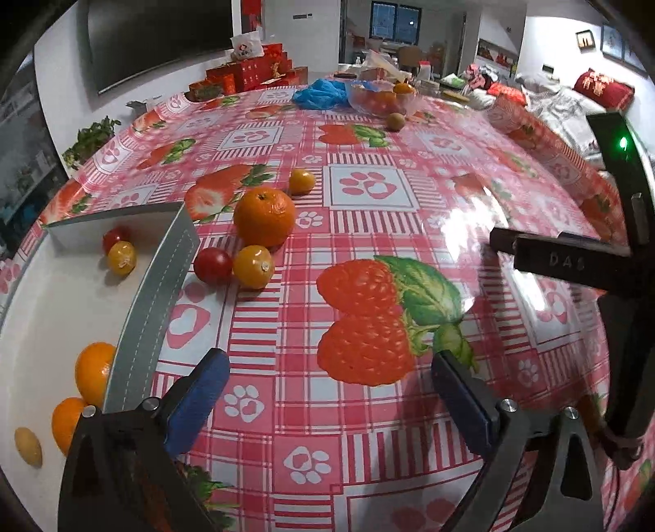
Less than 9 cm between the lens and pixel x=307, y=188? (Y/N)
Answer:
N
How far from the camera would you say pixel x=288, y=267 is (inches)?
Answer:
Depth: 5.9 in.
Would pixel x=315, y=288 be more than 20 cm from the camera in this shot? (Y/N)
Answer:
N
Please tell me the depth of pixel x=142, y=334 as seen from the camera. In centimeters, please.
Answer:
Somewhere near 9.6 cm.
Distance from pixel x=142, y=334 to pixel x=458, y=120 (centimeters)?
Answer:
Approximately 56.1 cm.
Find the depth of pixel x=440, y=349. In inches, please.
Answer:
About 4.7 in.
